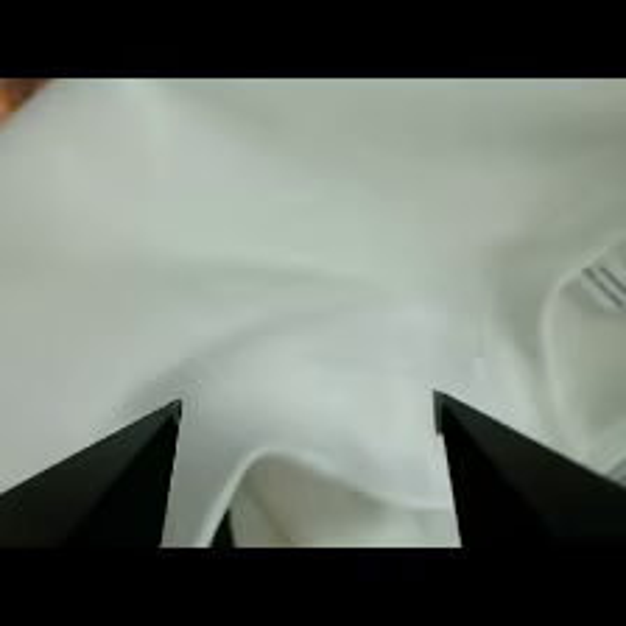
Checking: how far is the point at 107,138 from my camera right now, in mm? 274
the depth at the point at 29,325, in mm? 270
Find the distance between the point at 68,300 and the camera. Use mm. 275
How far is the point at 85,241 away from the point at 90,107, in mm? 54
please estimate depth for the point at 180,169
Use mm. 287
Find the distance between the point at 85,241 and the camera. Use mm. 277
